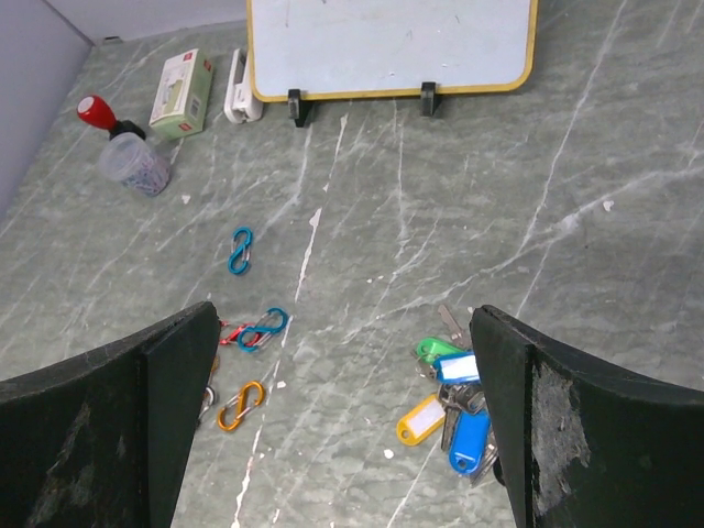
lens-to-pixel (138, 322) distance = 0.464 meters
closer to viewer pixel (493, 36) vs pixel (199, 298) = pixel (493, 36)
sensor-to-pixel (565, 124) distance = 0.389 meters
